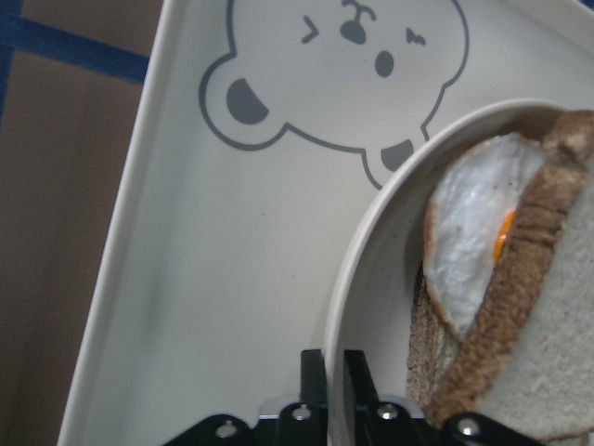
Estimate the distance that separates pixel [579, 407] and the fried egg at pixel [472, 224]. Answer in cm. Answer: 9.2 cm
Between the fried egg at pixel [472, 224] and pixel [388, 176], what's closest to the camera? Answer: the fried egg at pixel [472, 224]
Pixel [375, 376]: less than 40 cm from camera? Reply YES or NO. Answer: YES
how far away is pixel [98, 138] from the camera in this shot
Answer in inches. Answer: 5.8 in
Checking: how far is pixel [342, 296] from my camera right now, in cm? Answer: 16.0 cm
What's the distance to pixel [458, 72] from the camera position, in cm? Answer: 19.8 cm
